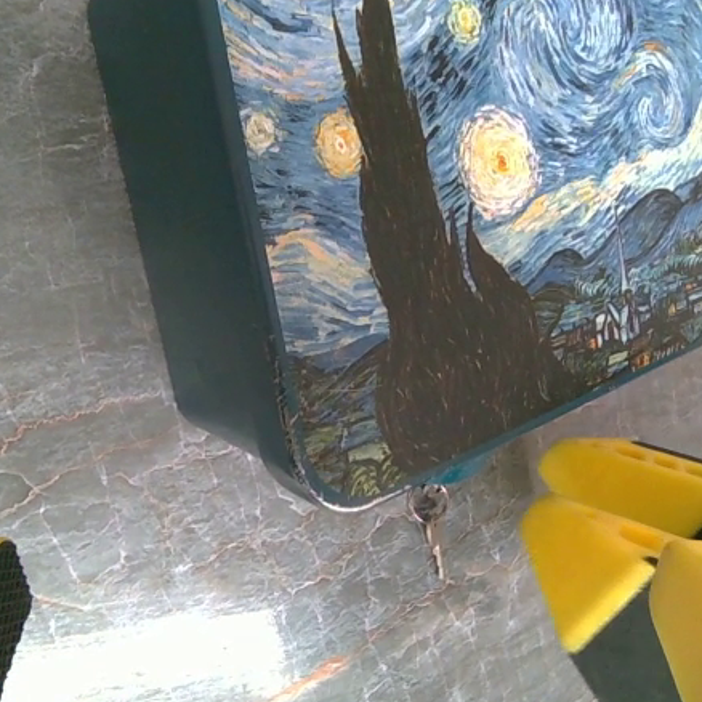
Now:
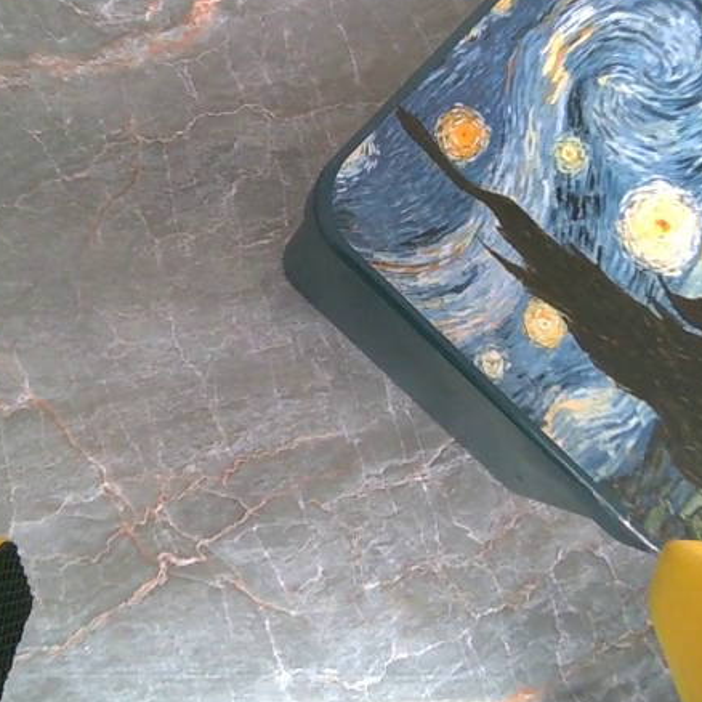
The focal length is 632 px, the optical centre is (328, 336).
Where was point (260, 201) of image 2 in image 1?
[72, 91]
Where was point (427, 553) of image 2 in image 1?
[246, 529]
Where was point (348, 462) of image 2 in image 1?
[164, 428]
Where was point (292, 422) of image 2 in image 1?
[98, 379]
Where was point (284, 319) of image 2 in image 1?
[95, 251]
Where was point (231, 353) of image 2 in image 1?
[20, 288]
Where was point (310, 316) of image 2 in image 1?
[128, 250]
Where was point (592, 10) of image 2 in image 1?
out of view
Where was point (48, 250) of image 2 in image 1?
out of view
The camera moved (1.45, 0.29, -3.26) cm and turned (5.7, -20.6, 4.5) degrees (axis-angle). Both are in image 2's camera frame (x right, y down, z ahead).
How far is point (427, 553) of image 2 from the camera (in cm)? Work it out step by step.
Same point in image 1: (246, 529)
Lens distortion: small
Without the rotation = (246, 529) rotated by (-5.7, 20.6, -4.5) degrees = (497, 603)
Disparity in x = 497 − 427 = 70 px
Pixels from centre = 497 − 328 = 169 px
Depth = (focal length × move right − pixels from centre × move ahead) ÷ disparity = (632 × 1.45 − 169 × (-3.26)) ÷ 70 = (916.4 − (-550.94)) ÷ 70 = 1467.34 ÷ 70 = 21.0 cm
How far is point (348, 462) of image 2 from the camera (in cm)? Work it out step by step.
Same point in image 1: (164, 428)
Lens distortion: small
Without the rotation = (164, 428) rotated by (-5.7, 20.6, -4.5) degrees = (404, 494)
Disparity in x = 404 − 348 = 56 px
Pixels from centre = 404 − 328 = 76 px
Depth = (focal length × move right − pixels from centre × move ahead) ÷ disparity = (632 × 1.45 − 76 × (-3.26)) ÷ 56 = (916.4 − (-247.76)) ÷ 56 = 1164.16 ÷ 56 = 20.8 cm
